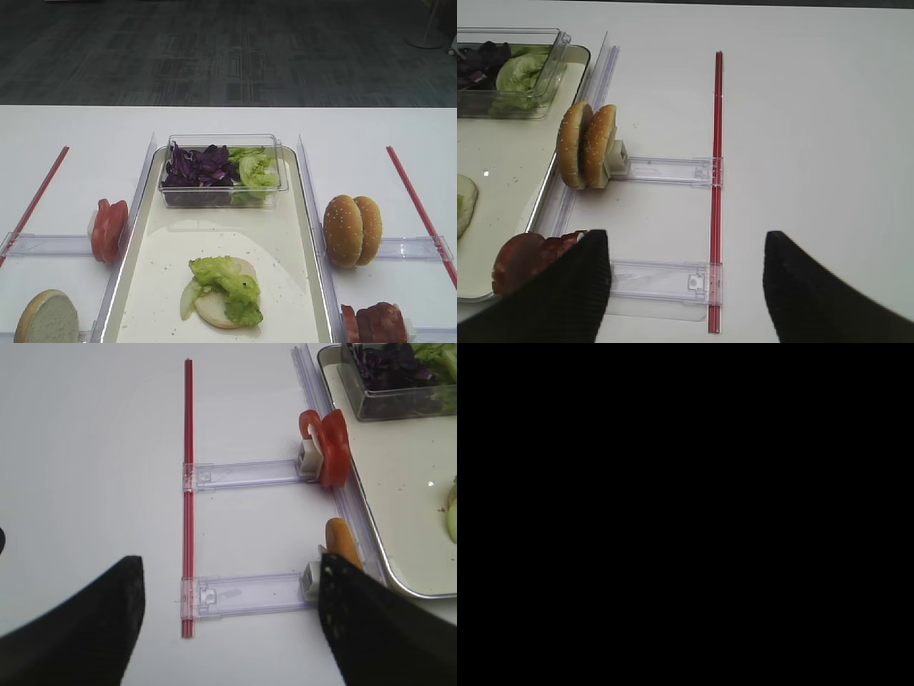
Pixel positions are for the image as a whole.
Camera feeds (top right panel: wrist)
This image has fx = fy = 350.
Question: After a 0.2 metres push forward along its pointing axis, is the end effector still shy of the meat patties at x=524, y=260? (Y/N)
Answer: N

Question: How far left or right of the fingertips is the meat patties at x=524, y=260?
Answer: Just about 131 millimetres to the left.

